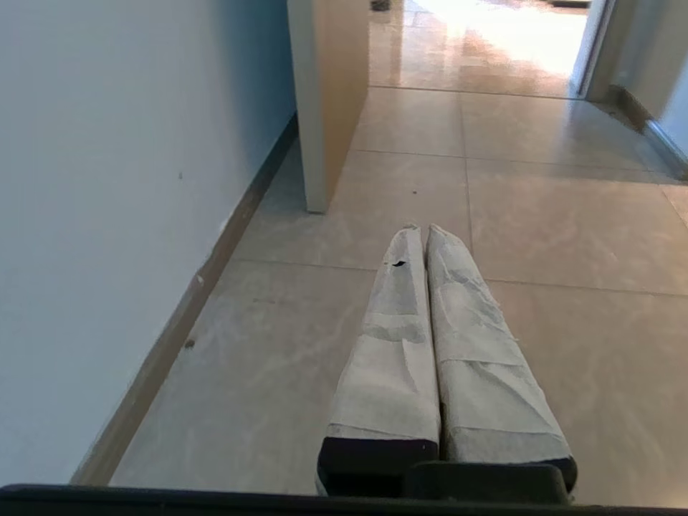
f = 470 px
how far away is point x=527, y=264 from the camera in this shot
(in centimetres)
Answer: 114.5 centimetres
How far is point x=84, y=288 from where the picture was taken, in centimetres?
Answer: 69.1 centimetres
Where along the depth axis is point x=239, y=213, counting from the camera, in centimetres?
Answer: 123.9 centimetres
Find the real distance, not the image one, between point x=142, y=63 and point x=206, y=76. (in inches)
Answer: 9.6 inches
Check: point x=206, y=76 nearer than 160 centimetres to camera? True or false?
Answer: true
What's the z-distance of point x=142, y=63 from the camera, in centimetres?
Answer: 79.5 centimetres
